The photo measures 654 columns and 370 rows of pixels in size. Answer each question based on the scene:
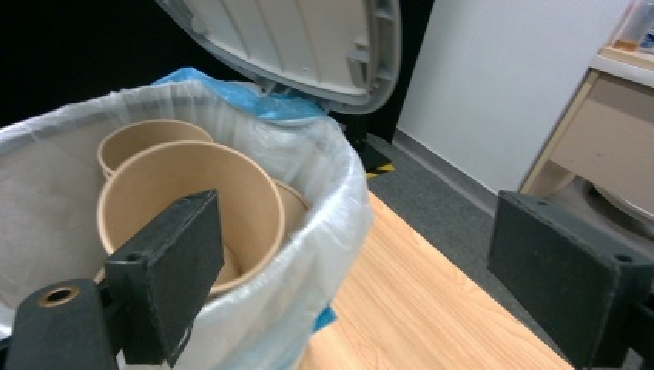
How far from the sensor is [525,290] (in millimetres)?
84

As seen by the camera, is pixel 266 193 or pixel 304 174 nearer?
pixel 266 193

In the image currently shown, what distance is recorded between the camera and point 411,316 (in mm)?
397

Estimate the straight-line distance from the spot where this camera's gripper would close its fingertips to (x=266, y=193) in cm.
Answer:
6.4

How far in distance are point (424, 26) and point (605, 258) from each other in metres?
1.490

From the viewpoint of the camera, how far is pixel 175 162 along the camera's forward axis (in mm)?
161

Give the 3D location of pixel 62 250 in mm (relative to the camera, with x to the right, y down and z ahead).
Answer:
(-189, 47, 239)

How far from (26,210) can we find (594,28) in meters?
1.446

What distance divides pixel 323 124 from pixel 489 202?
150.8cm

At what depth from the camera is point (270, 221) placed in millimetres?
162

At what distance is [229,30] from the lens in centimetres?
23.5

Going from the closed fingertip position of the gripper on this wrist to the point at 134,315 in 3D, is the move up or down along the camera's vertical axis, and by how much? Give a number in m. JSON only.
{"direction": "down", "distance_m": 0.017}

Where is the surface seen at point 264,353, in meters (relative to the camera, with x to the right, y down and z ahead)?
(-0.032, 0.088, 0.174)

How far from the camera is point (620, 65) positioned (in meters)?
1.041

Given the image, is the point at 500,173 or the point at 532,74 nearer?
the point at 532,74

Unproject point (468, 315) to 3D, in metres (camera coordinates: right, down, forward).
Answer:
(0.175, 0.158, 0.407)

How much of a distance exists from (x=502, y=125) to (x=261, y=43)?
141.6 cm

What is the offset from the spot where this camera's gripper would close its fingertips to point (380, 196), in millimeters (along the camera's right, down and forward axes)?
(241, 41, 1416)

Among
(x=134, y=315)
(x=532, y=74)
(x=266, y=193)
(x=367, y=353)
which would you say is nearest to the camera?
(x=134, y=315)

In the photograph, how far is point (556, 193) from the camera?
1680 mm

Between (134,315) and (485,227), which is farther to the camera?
(485,227)

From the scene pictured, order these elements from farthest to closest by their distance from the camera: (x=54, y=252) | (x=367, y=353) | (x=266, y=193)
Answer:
(x=367, y=353)
(x=54, y=252)
(x=266, y=193)

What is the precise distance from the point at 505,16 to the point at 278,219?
1.455m

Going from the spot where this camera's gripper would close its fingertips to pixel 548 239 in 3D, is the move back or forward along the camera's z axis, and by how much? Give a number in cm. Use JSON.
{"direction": "back", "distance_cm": 3.8}

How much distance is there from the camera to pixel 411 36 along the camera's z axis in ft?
4.465

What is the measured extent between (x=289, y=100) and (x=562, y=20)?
1299 mm

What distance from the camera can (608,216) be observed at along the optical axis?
1.569 meters
